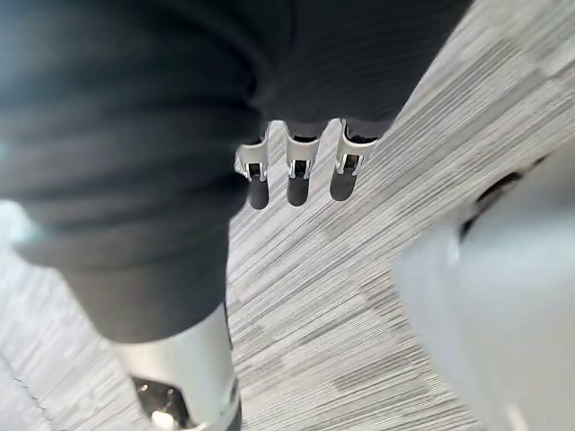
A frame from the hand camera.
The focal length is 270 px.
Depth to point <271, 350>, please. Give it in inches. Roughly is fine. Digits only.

29

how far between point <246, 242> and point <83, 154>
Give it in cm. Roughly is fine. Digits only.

71

